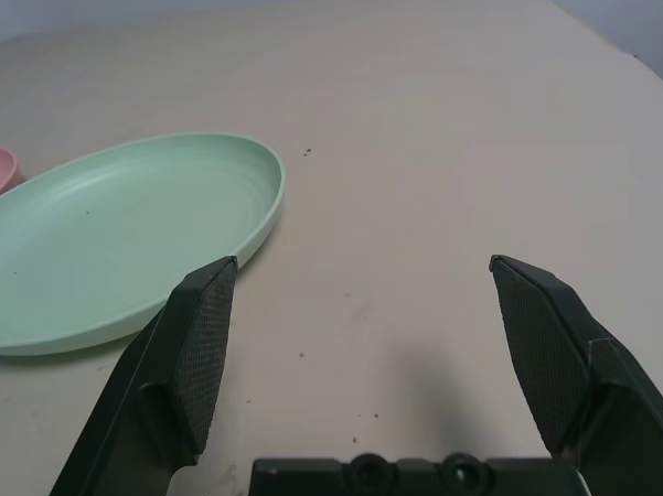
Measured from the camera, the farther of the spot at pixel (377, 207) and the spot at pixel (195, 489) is the spot at pixel (377, 207).
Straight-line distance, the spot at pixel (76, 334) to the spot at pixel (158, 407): 0.118 metres.
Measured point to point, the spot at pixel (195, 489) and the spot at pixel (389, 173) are 0.202 metres apart.
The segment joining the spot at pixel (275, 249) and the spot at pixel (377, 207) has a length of 0.064 metres.
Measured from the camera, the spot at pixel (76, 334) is 0.175 metres away.
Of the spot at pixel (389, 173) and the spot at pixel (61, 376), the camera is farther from the spot at pixel (389, 173).
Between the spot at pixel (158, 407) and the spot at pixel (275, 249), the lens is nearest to the spot at pixel (158, 407).
